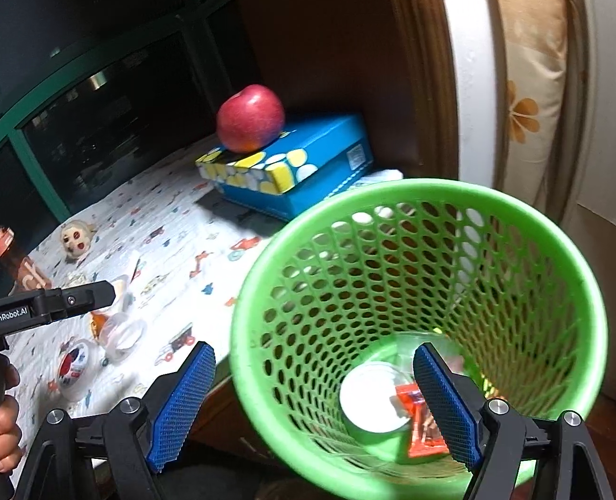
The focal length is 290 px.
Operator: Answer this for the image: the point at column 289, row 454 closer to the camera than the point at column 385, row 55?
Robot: yes
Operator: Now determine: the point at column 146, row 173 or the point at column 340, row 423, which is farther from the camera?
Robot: Looks like the point at column 146, row 173.
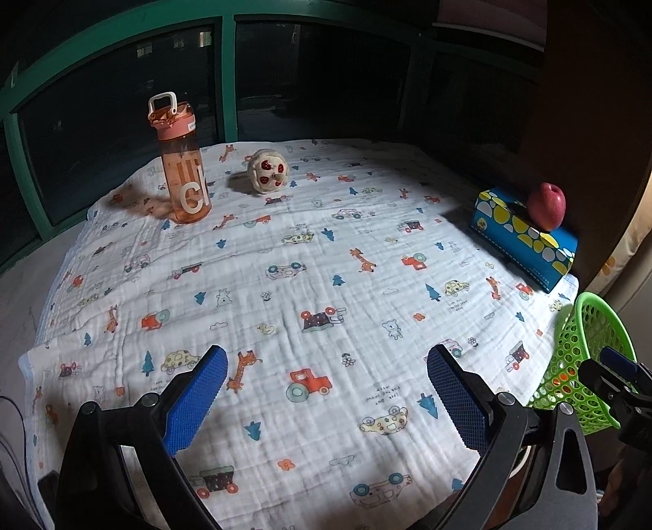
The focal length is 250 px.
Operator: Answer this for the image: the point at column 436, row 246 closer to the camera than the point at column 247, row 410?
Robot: no
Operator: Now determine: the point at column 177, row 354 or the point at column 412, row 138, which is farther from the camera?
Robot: Looks like the point at column 412, row 138.
